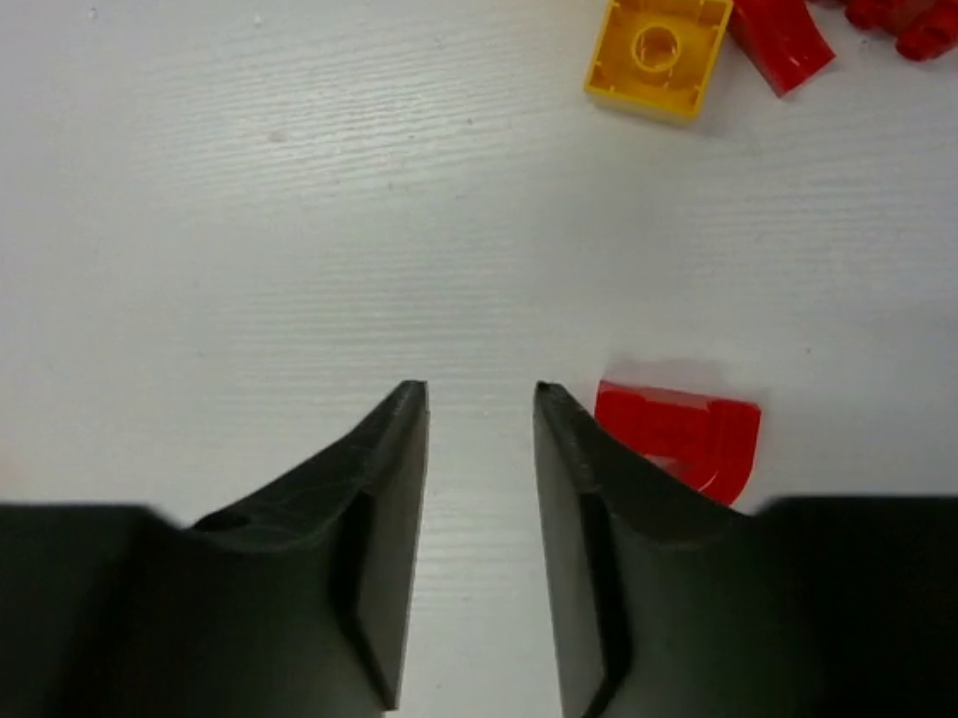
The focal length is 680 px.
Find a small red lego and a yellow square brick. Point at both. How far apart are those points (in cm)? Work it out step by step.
Small red lego: pixel (772, 28), depth ≈ 18.1 cm
Yellow square brick: pixel (662, 37), depth ≈ 18.1 cm
Gap in the image plane ≈ 3.0 cm
Depth gap = 18.1 − 18.1 = 0.0 cm
Total distance = √(gap in the image plane² + depth gap²) = √(3.0² + 0.0²) = 3.0 cm
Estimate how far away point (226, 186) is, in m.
0.23
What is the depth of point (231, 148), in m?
0.23
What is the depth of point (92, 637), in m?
0.03
